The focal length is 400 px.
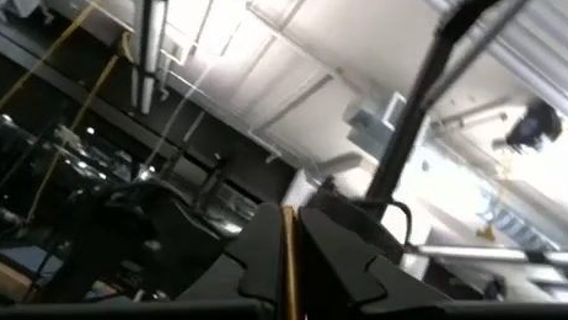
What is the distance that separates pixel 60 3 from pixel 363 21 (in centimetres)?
336.4

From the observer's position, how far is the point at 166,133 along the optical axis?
467.7cm

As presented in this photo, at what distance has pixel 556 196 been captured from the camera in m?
3.254

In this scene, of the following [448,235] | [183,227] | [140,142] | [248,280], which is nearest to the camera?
[248,280]

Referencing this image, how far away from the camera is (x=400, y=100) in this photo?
326.1 cm

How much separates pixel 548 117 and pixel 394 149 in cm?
248.4

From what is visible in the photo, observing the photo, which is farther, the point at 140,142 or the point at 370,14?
the point at 140,142

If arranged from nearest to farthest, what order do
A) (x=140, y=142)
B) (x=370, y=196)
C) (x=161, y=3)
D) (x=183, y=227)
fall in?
(x=183, y=227), (x=370, y=196), (x=161, y=3), (x=140, y=142)

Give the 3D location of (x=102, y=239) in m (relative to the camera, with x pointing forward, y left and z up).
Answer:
(0.475, 0.224, -0.098)

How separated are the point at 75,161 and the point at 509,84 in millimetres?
3964

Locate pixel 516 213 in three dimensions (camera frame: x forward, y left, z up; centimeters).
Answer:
(346.5, -193.3, -44.5)

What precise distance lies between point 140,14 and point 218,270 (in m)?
2.581

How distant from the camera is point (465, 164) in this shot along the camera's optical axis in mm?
3483

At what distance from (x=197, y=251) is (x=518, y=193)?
3.721 m

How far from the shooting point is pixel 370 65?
315.9cm

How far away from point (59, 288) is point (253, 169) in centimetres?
476.0

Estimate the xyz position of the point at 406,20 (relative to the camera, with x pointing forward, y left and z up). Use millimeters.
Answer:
(2640, -791, 910)

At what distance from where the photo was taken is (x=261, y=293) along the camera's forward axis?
0.201ft

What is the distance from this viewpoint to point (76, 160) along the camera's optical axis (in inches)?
160.34

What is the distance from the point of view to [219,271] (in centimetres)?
6.8

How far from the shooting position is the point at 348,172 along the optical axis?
4423 mm

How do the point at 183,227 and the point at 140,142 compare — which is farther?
the point at 140,142

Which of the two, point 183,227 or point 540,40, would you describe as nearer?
point 183,227
